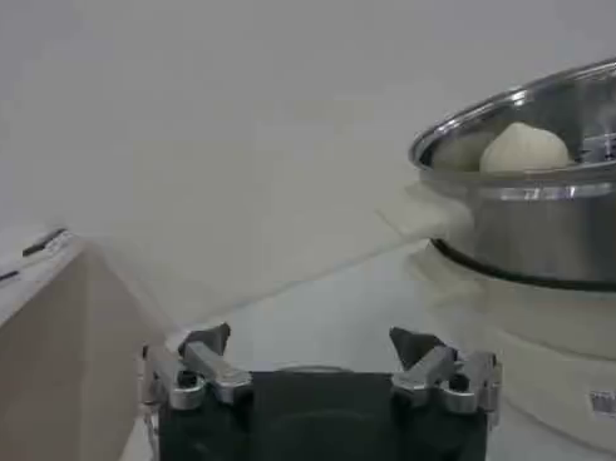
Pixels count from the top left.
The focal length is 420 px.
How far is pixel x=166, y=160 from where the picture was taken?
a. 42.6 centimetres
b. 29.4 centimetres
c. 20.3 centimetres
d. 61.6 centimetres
d. 61.6 centimetres

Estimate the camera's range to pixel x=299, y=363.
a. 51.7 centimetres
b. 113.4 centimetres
a. 51.7 centimetres

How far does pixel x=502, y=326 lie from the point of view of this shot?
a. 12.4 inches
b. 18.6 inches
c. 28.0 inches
a. 12.4 inches

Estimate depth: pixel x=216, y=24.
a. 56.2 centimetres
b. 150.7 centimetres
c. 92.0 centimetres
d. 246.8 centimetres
a. 56.2 centimetres

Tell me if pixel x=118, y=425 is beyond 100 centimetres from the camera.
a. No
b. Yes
a. No

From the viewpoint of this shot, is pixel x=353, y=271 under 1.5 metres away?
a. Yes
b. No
a. Yes

